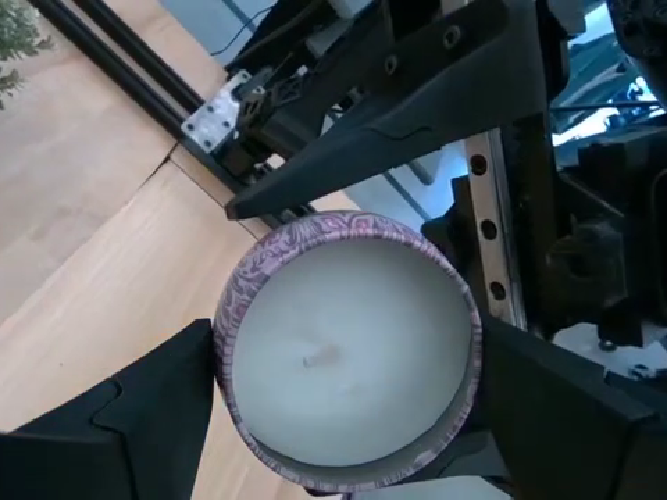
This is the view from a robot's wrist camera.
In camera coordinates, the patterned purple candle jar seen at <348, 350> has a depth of 10 cm.
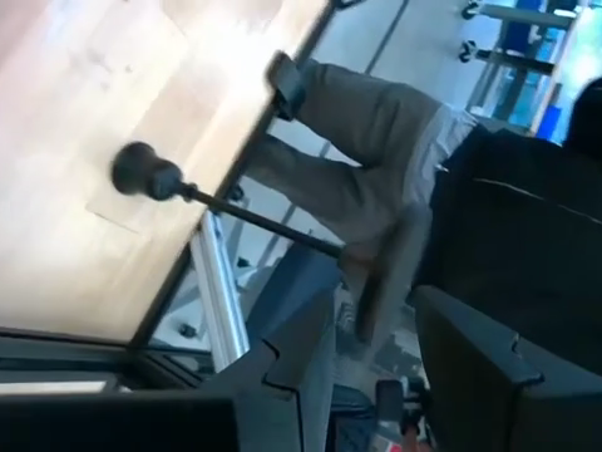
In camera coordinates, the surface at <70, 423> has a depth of 4 cm.
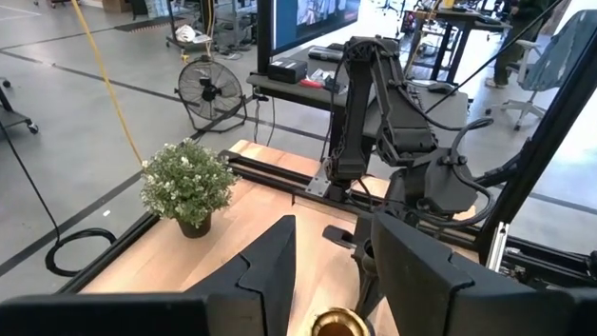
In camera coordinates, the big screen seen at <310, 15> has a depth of 110 cm.
